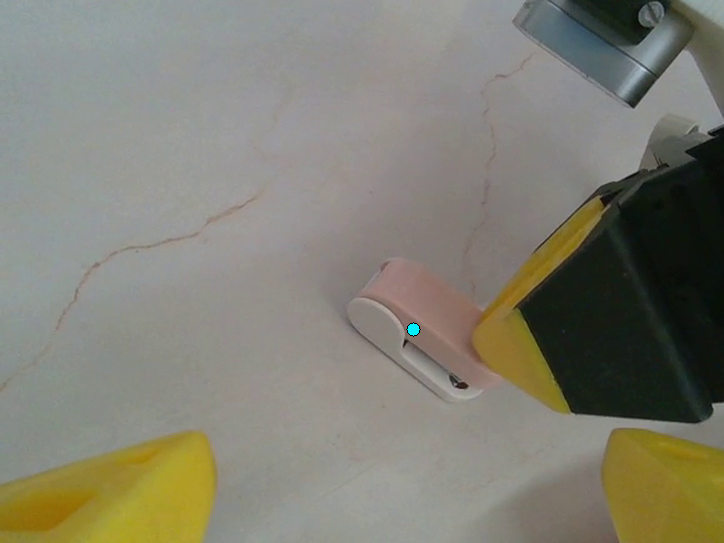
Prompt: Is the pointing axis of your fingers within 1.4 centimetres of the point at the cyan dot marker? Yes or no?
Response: No.

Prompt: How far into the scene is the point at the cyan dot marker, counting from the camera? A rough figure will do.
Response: 18 centimetres.

